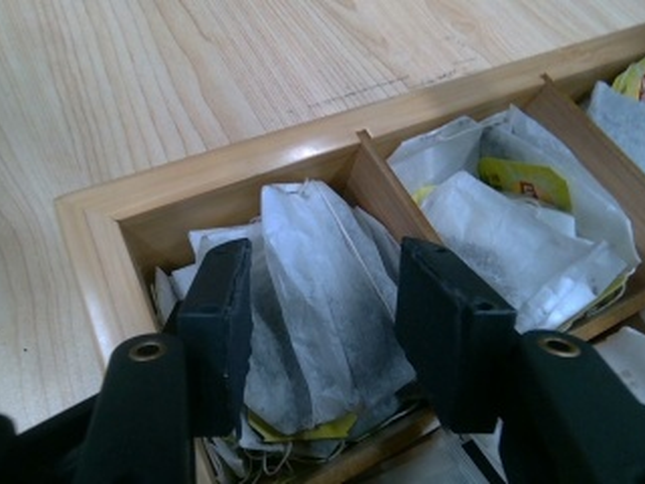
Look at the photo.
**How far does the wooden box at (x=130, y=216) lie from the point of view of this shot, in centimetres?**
10.1 cm

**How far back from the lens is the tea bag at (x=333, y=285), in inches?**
4.1 in

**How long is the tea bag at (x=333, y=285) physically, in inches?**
2.3 in

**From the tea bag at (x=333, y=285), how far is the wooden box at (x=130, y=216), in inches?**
2.0 in

